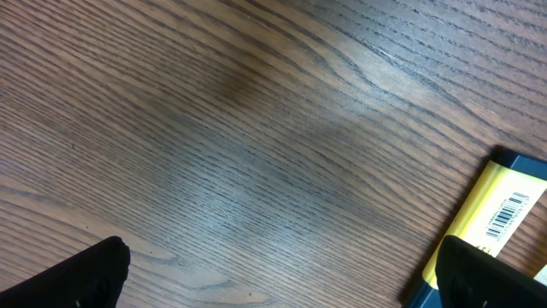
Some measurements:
Estimate the camera's range to the spot at pixel [417, 133].
Answer: Approximately 14.0cm.
Estimate the camera's range to the spot at pixel [421, 187].
Answer: Approximately 15.0cm.
Estimate the camera's range to the spot at pixel [532, 33].
Answer: Approximately 12.0cm.
Estimate the camera's range to the spot at pixel [55, 156].
Answer: Approximately 16.5cm.
